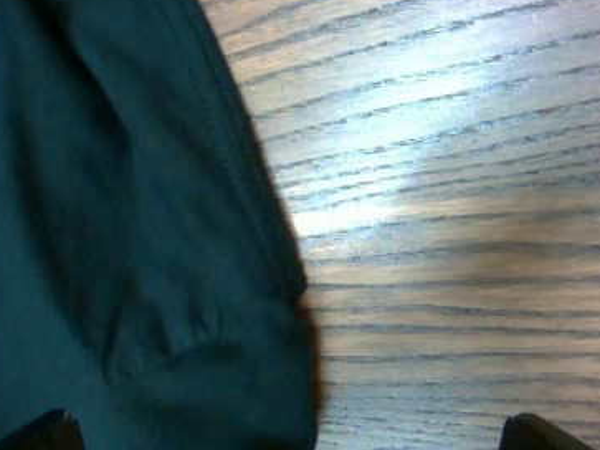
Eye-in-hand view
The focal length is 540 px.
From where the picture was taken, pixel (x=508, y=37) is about 14.2cm away.
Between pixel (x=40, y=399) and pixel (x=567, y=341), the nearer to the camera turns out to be pixel (x=567, y=341).
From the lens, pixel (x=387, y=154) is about 15.2cm away.
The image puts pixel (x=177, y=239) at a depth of 16.7cm.
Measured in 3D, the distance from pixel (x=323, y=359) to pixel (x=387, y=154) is 6.4cm.
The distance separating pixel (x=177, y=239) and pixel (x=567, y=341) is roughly 11.6cm.
